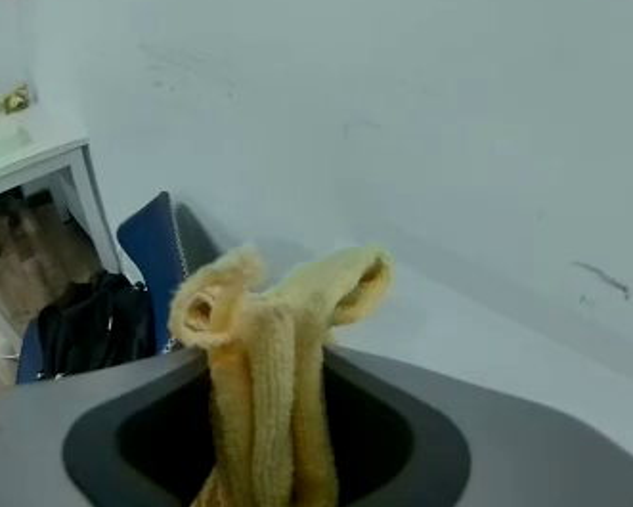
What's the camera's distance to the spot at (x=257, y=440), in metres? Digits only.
0.090
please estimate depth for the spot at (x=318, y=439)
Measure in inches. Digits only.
3.8
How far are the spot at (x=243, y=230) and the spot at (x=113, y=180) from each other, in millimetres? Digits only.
567
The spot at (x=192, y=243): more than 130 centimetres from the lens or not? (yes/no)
No
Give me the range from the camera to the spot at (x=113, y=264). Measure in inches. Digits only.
43.4
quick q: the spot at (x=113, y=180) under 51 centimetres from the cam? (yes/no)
No
